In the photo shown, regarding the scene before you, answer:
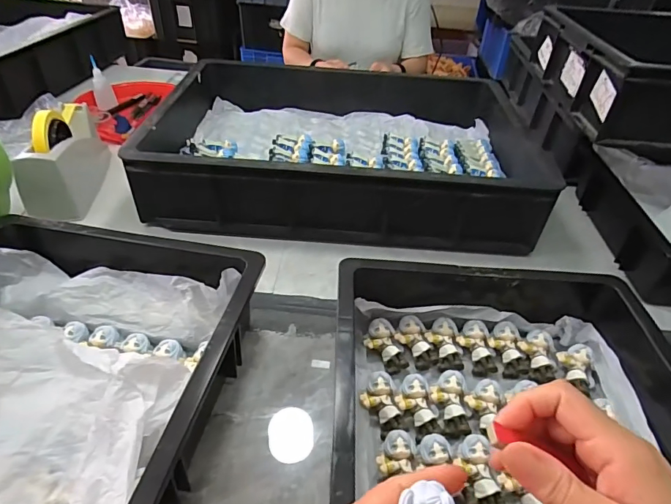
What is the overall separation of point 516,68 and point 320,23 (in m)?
0.54

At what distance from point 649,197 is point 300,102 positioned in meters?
0.64

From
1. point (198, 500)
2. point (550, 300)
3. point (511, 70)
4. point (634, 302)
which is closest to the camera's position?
point (198, 500)

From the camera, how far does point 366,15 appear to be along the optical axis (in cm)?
116.4

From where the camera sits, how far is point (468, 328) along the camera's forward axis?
1.616ft

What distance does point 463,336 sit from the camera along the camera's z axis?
48.4cm

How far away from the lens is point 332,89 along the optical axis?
0.88 metres

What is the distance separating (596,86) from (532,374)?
464mm

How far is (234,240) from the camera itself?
2.059 feet

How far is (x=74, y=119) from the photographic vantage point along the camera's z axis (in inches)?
27.40

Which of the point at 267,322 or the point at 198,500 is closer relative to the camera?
the point at 198,500

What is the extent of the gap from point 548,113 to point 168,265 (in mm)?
763

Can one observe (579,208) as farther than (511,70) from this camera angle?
No

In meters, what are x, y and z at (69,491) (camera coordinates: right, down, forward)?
(-0.204, 0.183, 0.331)

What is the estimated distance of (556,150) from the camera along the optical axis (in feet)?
2.71

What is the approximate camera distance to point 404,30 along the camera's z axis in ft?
3.83

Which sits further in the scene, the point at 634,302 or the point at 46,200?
the point at 46,200

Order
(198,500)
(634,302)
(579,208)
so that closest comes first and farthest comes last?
(198,500)
(634,302)
(579,208)

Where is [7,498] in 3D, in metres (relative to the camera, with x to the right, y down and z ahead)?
(-0.241, 0.181, 0.317)

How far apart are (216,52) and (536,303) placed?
2381 millimetres

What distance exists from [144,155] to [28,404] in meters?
0.32

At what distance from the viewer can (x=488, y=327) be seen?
49.5 cm

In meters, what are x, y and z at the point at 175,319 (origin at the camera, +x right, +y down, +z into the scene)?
(-0.168, 0.071, 0.455)
